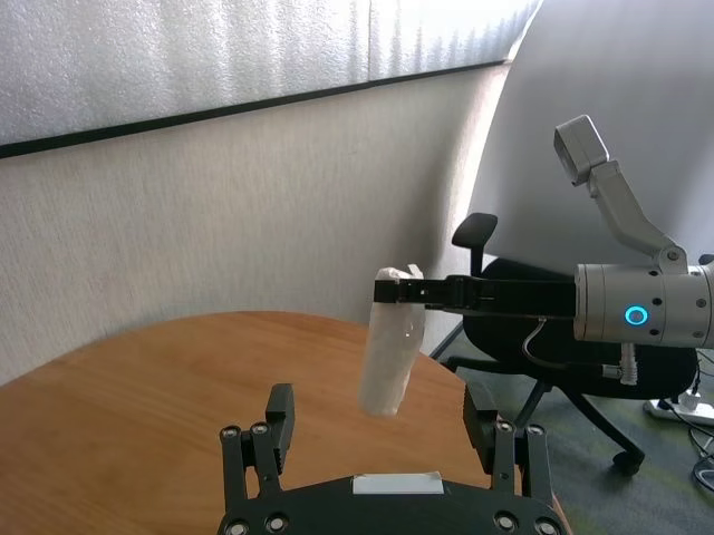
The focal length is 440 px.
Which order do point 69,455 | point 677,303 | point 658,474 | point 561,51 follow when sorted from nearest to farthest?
point 677,303 < point 69,455 < point 561,51 < point 658,474

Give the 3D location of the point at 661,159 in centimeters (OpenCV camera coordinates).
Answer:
(75.0, -27.2, 105.2)

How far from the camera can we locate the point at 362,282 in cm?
103.8

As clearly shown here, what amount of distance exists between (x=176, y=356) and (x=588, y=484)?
1.202 meters

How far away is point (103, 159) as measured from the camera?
486mm

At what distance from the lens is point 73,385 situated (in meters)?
0.476

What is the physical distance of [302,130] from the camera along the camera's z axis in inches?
28.47

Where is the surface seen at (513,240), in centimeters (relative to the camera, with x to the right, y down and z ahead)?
(48.6, -9.6, 131.2)

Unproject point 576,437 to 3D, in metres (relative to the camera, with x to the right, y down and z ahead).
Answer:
(0.688, 0.508, 1.331)

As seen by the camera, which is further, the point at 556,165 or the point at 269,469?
the point at 556,165

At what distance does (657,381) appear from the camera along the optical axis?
3.040 ft

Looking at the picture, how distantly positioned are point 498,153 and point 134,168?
1046 millimetres

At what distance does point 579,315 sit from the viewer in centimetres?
30.3

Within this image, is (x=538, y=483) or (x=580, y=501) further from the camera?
(x=580, y=501)

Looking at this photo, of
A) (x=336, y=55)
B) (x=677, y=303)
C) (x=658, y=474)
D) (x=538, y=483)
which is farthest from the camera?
(x=658, y=474)

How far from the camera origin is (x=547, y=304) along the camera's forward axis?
315 millimetres

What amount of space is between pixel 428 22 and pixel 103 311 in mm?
787

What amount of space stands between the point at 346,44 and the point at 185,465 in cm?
64.1

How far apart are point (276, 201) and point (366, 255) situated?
34.4cm

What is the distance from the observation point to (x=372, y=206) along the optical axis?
3.187ft

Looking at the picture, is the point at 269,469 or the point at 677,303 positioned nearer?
the point at 269,469

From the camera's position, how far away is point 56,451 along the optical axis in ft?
1.322

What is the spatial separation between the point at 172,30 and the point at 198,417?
0.417 metres
